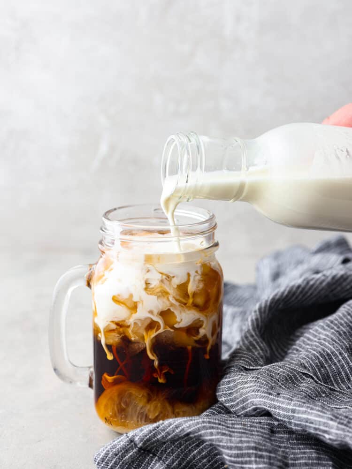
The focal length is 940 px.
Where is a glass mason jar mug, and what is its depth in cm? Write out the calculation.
Position in the image: (149, 317)
Edge pixels: (133, 427), (160, 208)
Size in the image = √((160 − 133)² + (427 − 208)²) = 221 px
True size ≈ 12.8 cm
Distance from the camera = focal length × true size / size in the image = 940 × 12.8 / 221 = 54.4 cm
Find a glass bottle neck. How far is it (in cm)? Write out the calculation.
Position in the image: (205, 167)
Edge pixels: (161, 170), (258, 162)
Size in the image = √((258 − 161)² + (170 − 162)²) = 97 px
True size ≈ 5.6 cm
Distance from the camera = focal length × true size / size in the image = 940 × 5.6 / 97 = 54.3 cm
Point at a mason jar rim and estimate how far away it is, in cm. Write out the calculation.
Position in the image: (156, 223)
Edge pixels: (102, 223), (216, 222)
Size in the image = √((216 − 102)² + (223 − 222)²) = 114 px
True size ≈ 6.9 cm
Distance from the camera = focal length × true size / size in the image = 940 × 6.9 / 114 = 56.9 cm
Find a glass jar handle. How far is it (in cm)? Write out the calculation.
Position in the image: (60, 328)
Edge pixels: (66, 382), (67, 270)
Size in the image = √((67 − 66)² + (382 − 270)²) = 112 px
True size ≈ 7.0 cm
Distance from the camera = focal length × true size / size in the image = 940 × 7.0 / 112 = 58.8 cm
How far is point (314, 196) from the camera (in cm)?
54.4
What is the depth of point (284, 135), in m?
0.544
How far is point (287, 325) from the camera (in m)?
0.646
